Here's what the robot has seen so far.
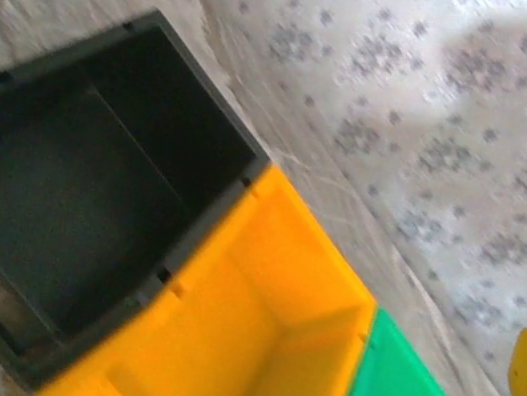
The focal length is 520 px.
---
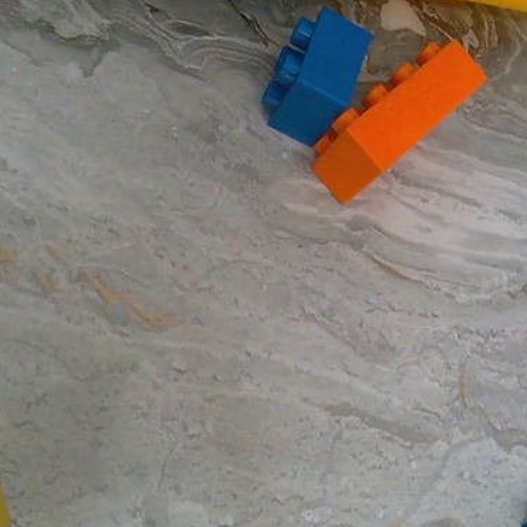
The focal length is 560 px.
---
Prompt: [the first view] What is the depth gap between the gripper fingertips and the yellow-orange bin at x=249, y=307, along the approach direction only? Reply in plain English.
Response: The approach depth from the fingertips to the yellow-orange bin at x=249, y=307 is about 22.5 centimetres.

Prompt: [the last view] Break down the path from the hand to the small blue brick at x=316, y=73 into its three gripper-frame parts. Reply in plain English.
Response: Expressed in the hand's own frame, the displacement to the small blue brick at x=316, y=73 is 1.0 centimetres to the right, 6.2 centimetres up and 12.6 centimetres forward.

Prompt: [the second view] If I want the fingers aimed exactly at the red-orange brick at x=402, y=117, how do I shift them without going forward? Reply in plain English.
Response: Aligning the claw with the red-orange brick at x=402, y=117 in the end effector's frame takes 4.0 centimetres to the right and 4.8 centimetres up.

